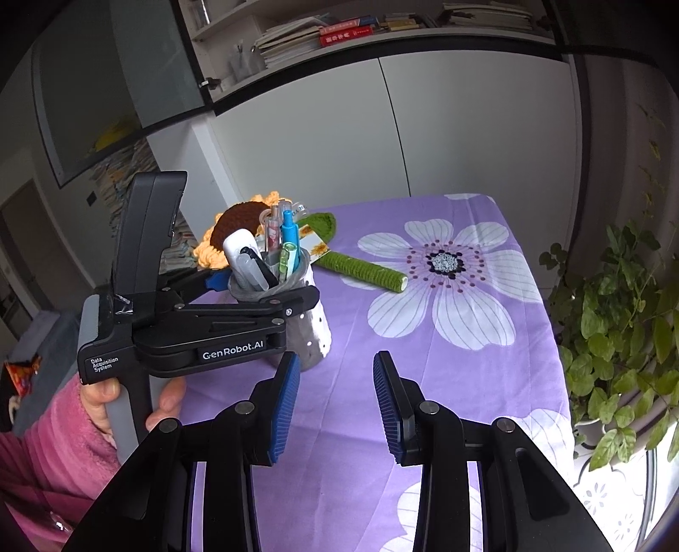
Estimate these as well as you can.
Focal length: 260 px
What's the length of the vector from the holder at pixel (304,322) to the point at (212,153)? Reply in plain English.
Straight-line distance, the holder at pixel (304,322) to the point at (212,153): 72.3 centimeters.
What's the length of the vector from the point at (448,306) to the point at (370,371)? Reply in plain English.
Straight-line distance, the point at (448,306) to the point at (370,371): 10.6 centimeters.
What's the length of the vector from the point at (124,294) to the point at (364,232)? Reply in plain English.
Straight-line distance, the point at (124,294) to the point at (364,232): 36.0 centimeters.
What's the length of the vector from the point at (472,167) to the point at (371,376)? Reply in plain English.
Straight-line distance, the point at (472,167) to the point at (371,376): 61.0 centimeters.
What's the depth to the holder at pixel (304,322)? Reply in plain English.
The range from the camera to the holder at pixel (304,322) is 21.2 centimeters.
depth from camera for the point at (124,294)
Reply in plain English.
The range from the camera to the point at (124,294) is 9.5 centimeters.
